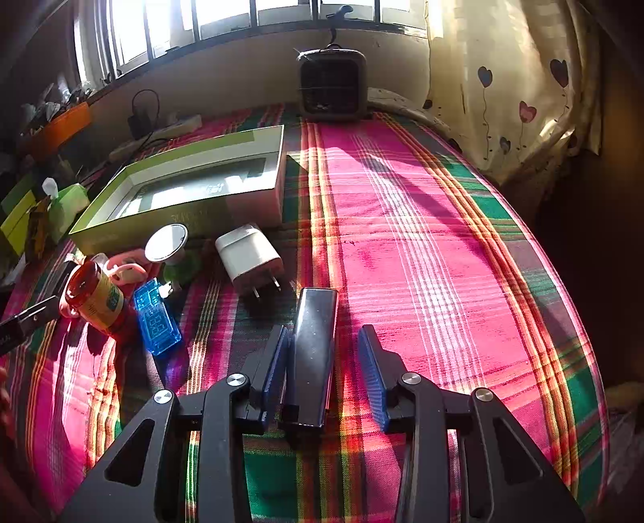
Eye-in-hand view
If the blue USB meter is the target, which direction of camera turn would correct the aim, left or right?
left

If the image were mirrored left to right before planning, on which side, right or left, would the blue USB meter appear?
right

